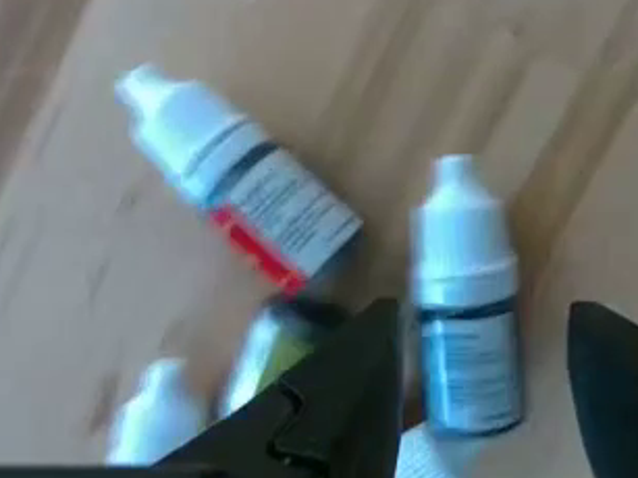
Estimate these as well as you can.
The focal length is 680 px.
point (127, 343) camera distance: 14.3 cm.
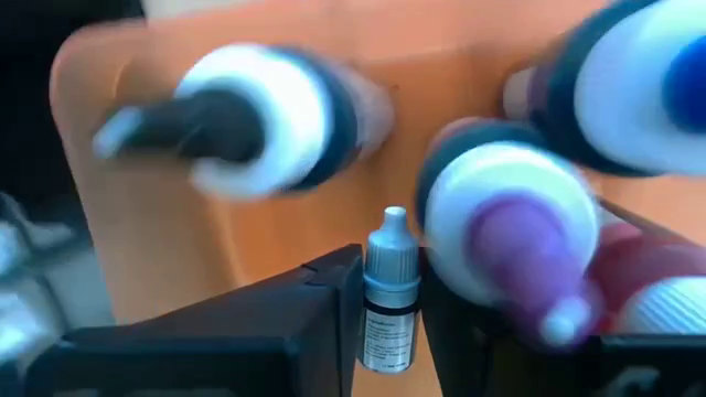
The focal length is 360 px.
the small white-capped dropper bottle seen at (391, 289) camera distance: 9.2 cm.
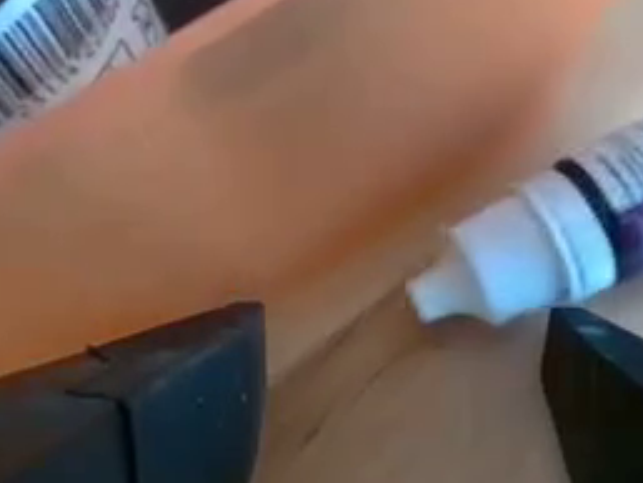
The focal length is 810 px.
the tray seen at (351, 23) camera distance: 7.4 cm.
